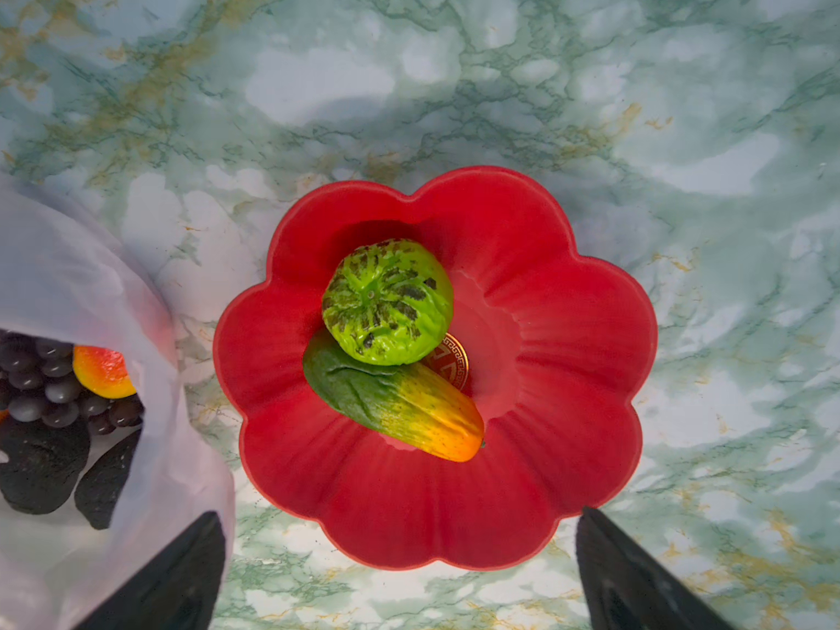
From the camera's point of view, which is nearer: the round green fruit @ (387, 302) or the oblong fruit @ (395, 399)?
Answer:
round green fruit
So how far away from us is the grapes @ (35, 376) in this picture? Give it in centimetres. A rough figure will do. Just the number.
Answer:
23
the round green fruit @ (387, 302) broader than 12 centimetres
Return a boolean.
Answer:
false
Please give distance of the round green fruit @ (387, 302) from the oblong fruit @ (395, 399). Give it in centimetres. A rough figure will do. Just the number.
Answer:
7
